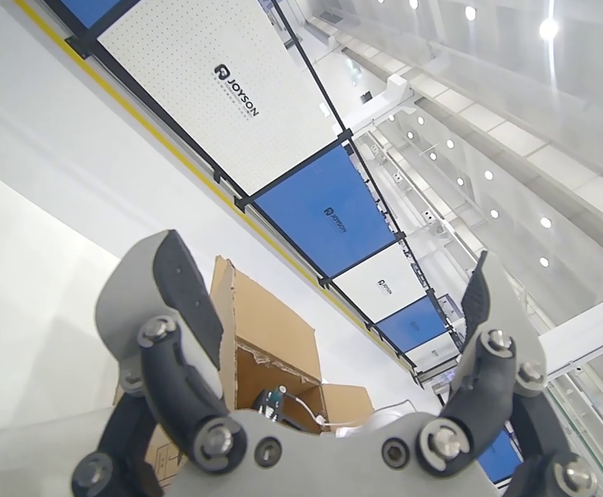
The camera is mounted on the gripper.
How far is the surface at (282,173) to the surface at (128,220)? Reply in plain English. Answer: The distance separating the surface at (282,173) and the surface at (128,220) is roughly 1.42 metres.
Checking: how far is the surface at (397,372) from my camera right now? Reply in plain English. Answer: From the viewpoint of this photo, the surface at (397,372) is 4.94 metres away.
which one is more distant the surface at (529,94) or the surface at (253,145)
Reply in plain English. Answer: Of the pair the surface at (529,94) and the surface at (253,145), the one farther out is the surface at (529,94).
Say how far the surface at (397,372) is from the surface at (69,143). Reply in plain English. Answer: Going straight from the surface at (397,372) to the surface at (69,143) covers 5.09 metres.
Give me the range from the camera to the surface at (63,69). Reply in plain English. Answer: Seen from the camera, the surface at (63,69) lies at a depth of 1.64 metres.
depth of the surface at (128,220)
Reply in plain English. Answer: Relative to the camera, the surface at (128,220) sits at a depth of 1.52 metres.
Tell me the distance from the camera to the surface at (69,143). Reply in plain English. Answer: From the viewpoint of this photo, the surface at (69,143) is 1.44 metres away.
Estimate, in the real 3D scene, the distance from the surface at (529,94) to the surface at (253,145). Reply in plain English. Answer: The surface at (529,94) and the surface at (253,145) are 7.87 metres apart.
